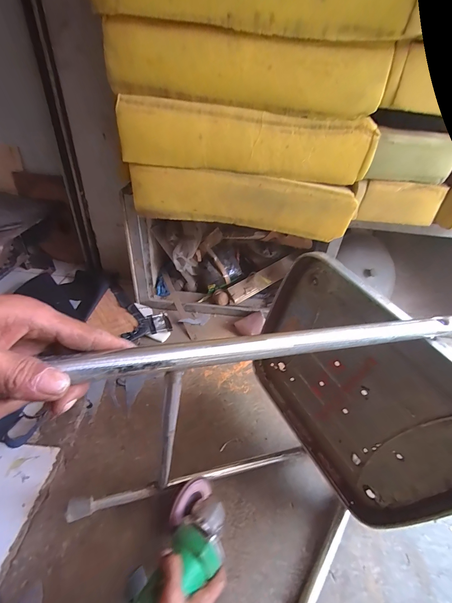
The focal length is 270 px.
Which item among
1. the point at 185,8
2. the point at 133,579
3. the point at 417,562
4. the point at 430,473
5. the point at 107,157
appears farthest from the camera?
the point at 107,157

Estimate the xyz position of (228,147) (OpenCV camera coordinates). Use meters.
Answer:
(0.007, -0.342, 0.608)

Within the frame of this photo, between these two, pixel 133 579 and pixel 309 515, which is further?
pixel 309 515

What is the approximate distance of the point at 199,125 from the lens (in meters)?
0.583

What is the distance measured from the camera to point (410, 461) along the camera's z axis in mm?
408

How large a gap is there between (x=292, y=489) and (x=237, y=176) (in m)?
0.691

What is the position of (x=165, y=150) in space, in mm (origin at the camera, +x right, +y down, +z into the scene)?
(-142, -352, 639)

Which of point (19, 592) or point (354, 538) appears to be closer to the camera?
point (19, 592)

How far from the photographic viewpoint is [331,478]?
55.1 centimetres

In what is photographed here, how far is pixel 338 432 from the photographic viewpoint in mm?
525

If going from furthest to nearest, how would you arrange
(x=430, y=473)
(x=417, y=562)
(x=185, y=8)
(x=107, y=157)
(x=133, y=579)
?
(x=107, y=157), (x=185, y=8), (x=417, y=562), (x=133, y=579), (x=430, y=473)

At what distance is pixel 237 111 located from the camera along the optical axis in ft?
1.863

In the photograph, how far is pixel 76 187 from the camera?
0.896m

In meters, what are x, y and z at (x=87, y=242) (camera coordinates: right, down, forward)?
(-0.505, -0.217, 1.002)

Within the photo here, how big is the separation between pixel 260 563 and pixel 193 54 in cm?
94.8

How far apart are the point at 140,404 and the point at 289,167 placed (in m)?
0.664

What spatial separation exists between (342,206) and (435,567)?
2.366 ft

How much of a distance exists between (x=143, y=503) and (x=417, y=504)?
0.458 metres

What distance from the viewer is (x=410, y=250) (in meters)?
0.959

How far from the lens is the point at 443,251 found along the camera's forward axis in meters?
0.912

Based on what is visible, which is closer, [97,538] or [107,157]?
[97,538]

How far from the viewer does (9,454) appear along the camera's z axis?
0.549m

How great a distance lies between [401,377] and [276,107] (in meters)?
0.566
